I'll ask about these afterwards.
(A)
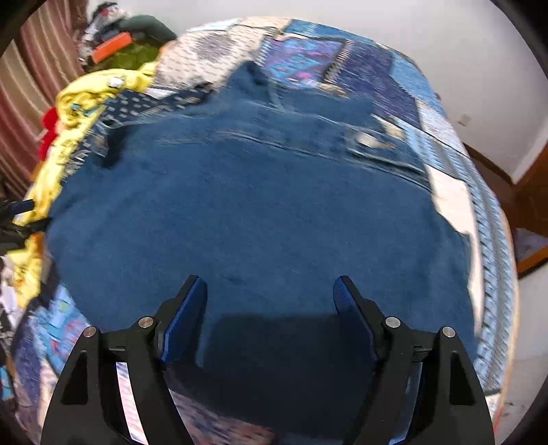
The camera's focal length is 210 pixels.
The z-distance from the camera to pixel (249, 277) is 0.131 m.
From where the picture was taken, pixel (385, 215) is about 0.150 m away.
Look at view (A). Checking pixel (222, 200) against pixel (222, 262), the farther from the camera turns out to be pixel (222, 200).
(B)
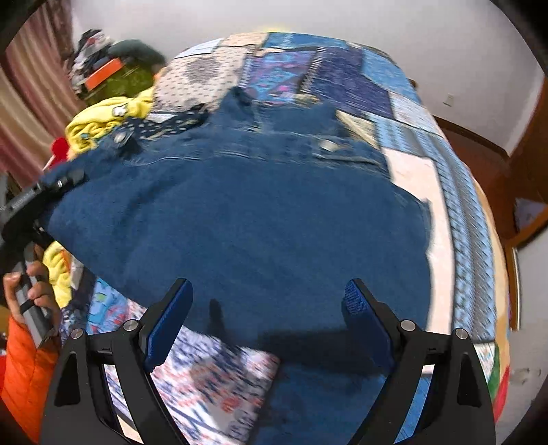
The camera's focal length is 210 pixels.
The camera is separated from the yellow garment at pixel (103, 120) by 0.360 m.
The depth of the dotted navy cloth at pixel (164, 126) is 0.384 m.
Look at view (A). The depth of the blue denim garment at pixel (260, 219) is 0.150 m.
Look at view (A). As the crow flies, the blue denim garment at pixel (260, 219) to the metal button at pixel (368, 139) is 0.124 m.
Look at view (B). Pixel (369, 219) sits 0.181 m from the camera.
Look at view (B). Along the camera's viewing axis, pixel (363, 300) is 0.087 m out.
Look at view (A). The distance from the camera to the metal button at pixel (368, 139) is 0.165 m.
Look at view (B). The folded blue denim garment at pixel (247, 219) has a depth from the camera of 0.190 m.
